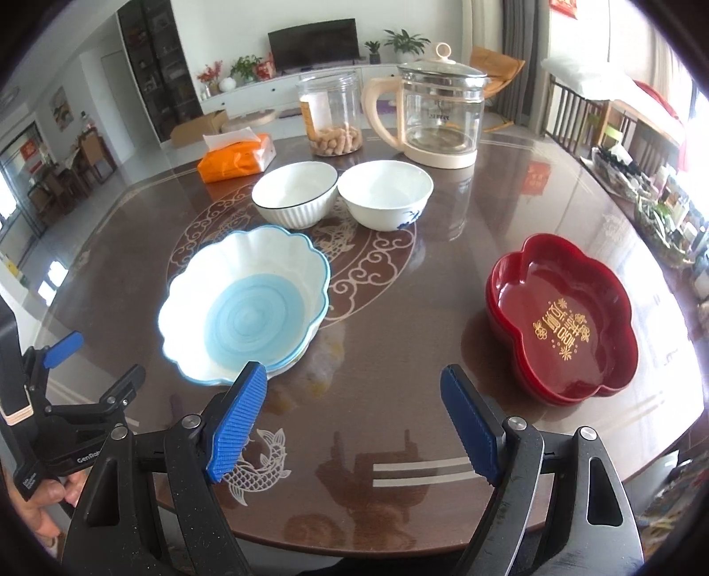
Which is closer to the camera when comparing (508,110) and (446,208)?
(446,208)

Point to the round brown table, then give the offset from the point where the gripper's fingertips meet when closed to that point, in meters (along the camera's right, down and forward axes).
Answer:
(399, 319), offset (0.046, -0.011, 0.131)

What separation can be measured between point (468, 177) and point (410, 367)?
13.39 inches

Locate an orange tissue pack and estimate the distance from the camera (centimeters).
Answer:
(237, 157), 45.0 centimeters

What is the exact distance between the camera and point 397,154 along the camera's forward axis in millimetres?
459

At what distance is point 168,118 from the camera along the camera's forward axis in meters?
2.23

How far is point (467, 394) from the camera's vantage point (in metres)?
0.09

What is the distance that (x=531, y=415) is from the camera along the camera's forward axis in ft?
0.61

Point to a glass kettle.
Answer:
[439, 111]

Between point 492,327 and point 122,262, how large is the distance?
22.89 inches

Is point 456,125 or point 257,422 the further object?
point 456,125

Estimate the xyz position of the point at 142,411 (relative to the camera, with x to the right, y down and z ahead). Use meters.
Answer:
(-0.233, 0.132, 0.218)

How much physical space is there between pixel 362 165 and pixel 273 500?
1.252 feet

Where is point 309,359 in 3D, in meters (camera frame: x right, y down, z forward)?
(-0.038, 0.061, 0.245)

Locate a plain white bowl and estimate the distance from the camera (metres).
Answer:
(386, 195), 0.340 metres

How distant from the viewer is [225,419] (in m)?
0.07

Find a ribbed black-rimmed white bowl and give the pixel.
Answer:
(295, 195)

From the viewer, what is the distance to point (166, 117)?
7.288 ft

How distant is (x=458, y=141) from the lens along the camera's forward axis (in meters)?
0.39

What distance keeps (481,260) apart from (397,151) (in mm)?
299

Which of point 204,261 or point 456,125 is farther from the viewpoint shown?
point 456,125

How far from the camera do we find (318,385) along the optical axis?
0.23 metres
